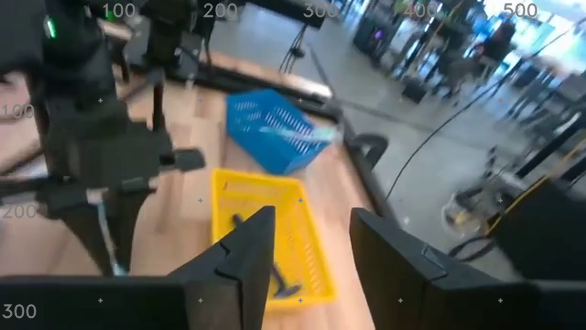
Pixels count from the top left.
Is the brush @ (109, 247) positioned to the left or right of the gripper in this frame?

left

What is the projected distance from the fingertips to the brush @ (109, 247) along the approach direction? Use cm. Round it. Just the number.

11

